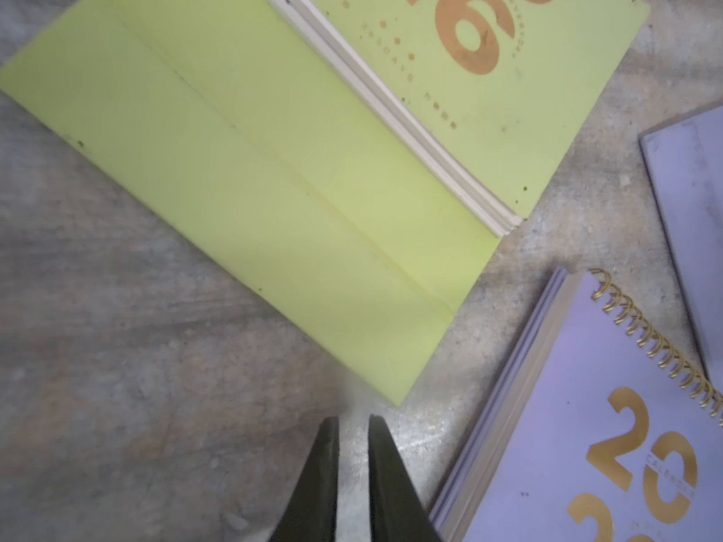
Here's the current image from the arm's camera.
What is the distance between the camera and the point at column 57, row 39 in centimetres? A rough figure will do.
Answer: 9 centimeters
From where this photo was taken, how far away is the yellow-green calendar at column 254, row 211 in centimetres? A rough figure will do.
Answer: 10 centimeters
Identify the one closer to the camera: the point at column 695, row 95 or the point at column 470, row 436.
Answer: The point at column 470, row 436
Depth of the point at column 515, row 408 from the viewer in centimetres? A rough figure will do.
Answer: 11 centimeters
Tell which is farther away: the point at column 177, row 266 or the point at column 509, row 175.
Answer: The point at column 509, row 175
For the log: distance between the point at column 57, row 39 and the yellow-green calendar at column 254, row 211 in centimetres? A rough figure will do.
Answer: 7 centimeters
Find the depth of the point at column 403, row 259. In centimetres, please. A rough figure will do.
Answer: 11 centimeters
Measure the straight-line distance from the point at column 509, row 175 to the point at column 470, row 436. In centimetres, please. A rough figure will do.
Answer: 10 centimeters
